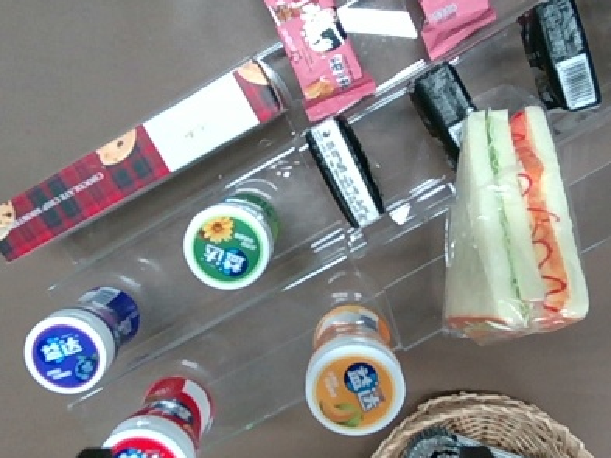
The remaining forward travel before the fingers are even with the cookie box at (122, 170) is 0.283 metres.
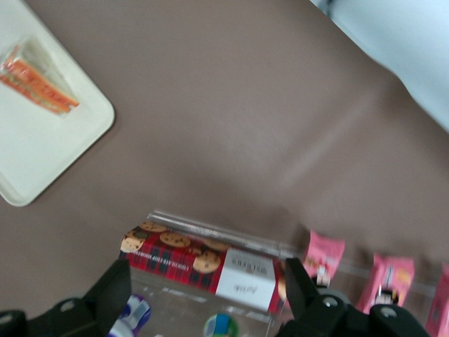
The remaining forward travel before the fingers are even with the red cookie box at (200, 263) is 0.197 metres.
